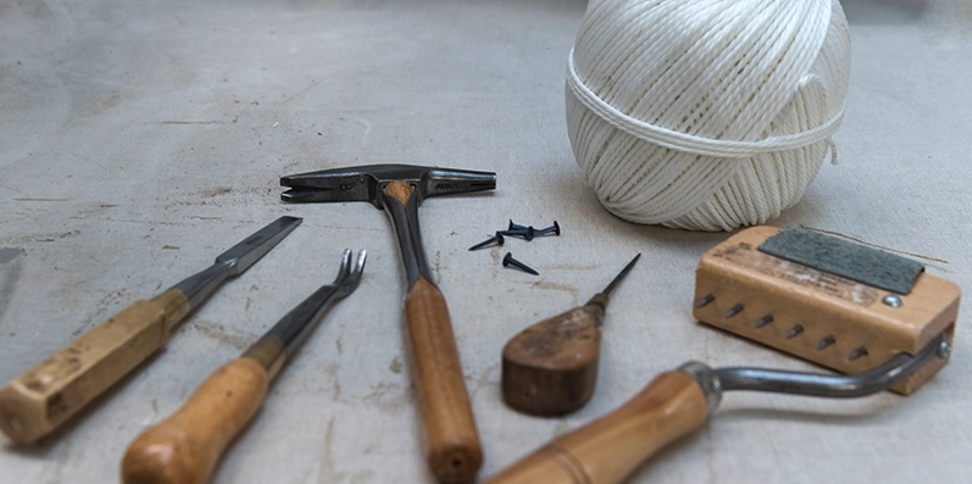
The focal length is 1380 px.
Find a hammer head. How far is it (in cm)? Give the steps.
Pixel: (378, 179)
Edge pixels: (281, 184), (495, 177)
Apparent span = √((495 − 281)² + (184 − 177)²) = 214 px
Real span ≈ 11.9 cm
Depth = focal length × real span ÷ apparent span = 1380 × 11.9 ÷ 214 = 76.7 cm
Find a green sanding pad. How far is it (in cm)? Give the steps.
Pixel: (844, 259)
Edge pixels: (766, 239), (917, 277)
Apparent span = √((917 − 766)² + (277 − 239)²) = 156 px
Real span ≈ 7.1 cm
Depth = focal length × real span ÷ apparent span = 1380 × 7.1 ÷ 156 = 62.8 cm
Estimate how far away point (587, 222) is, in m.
0.749
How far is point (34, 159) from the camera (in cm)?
81.7
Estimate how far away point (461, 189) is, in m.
0.777
